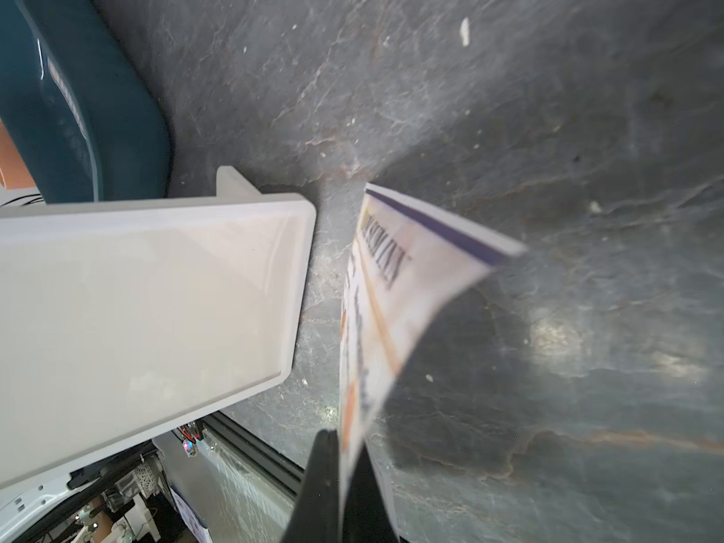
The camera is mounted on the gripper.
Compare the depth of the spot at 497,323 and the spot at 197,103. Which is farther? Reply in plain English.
Looking at the spot at 497,323 and the spot at 197,103, the one further back is the spot at 197,103.

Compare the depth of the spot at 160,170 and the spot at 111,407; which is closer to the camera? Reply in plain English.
The spot at 160,170 and the spot at 111,407 differ in depth, and the closer of them is the spot at 111,407.

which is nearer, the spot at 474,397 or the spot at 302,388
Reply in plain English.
Looking at the spot at 474,397 and the spot at 302,388, what sits nearer the lens is the spot at 474,397.

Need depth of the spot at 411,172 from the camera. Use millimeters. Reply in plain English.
The camera's distance to the spot at 411,172 comes out to 158 millimeters.

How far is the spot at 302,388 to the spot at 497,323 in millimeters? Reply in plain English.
The vector from the spot at 302,388 to the spot at 497,323 has a length of 188 millimeters.

